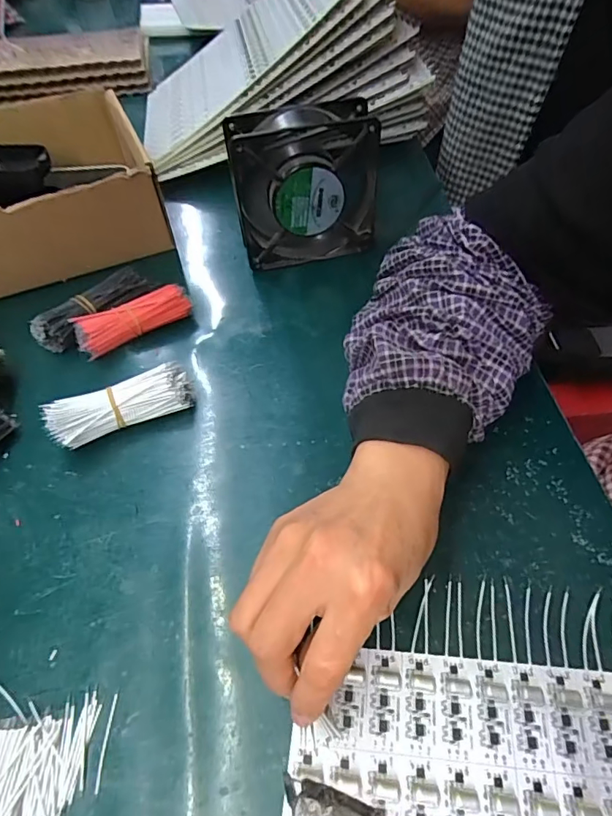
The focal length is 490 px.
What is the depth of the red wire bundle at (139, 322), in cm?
40.4
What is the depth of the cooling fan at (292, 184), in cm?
42.4
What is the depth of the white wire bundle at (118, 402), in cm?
34.9
